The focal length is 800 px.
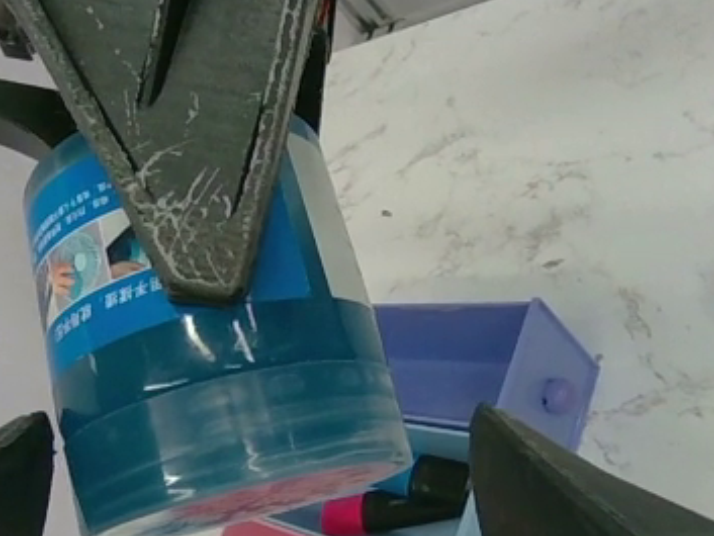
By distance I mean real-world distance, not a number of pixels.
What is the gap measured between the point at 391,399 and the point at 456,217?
476mm

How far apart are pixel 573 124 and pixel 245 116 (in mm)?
486

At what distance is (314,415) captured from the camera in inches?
5.00

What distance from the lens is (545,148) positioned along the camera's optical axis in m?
0.589

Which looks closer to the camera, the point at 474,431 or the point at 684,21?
the point at 474,431

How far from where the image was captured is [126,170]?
128 mm

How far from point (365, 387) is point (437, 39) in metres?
0.659

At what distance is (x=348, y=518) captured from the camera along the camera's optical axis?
0.492m

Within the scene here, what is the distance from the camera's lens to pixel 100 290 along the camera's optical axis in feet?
0.429

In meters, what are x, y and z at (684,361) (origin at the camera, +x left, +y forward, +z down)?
(-0.172, 0.436, 0.050)

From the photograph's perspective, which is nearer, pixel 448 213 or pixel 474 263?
pixel 474 263

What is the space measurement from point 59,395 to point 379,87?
2.198ft

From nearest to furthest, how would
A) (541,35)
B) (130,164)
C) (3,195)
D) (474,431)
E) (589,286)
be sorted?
(130,164) < (474,431) < (589,286) < (3,195) < (541,35)

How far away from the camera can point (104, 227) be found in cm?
13.4

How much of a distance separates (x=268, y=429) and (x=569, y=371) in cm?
34.4

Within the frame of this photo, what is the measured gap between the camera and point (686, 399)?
1.391ft

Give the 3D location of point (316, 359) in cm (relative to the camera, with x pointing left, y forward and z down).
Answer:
(0.7, 13.1, 1.5)

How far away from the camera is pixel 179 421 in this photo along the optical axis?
0.401ft

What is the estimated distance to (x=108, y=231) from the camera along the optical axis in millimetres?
134

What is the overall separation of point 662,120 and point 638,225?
3.13 inches

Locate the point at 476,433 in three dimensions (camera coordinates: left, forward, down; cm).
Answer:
(-2.2, 15.1, 3.1)

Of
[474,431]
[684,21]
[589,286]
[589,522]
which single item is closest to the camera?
[589,522]

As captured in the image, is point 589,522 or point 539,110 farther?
point 539,110
